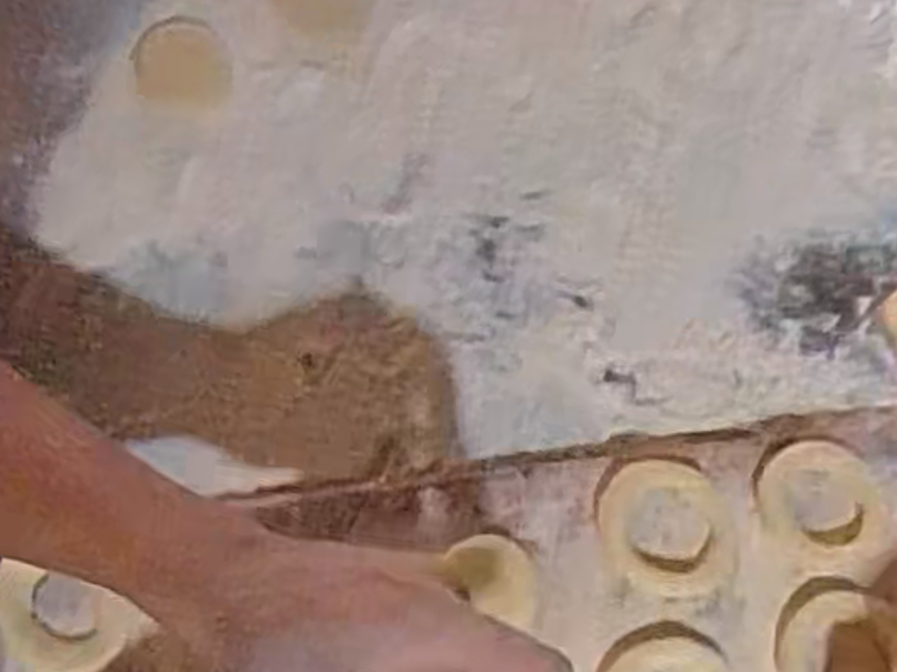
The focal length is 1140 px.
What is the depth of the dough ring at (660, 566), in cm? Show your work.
Edges: (664, 458), (664, 597)
Actual size ~ 6.6 cm
Size in the image = 597 - 458 = 139 px
Distance from the camera = focal length * actual size / size in the image = 1140 * 6.6 / 139 = 54.1 cm
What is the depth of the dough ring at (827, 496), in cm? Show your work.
Edges: (754, 498), (882, 499)
Actual size ~ 6.1 cm
Size in the image = sqrt((882 - 754)**2 + (499 - 498)**2) = 128 px
Distance from the camera = focal length * actual size / size in the image = 1140 * 6.1 / 128 = 54.3 cm
